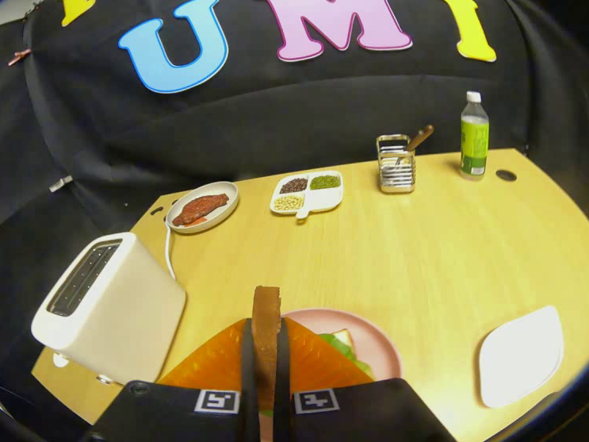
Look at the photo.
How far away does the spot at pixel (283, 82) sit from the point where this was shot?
~56.4 centimetres

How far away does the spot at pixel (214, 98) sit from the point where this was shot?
~59.9 centimetres

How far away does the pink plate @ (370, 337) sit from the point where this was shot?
~25.6 centimetres

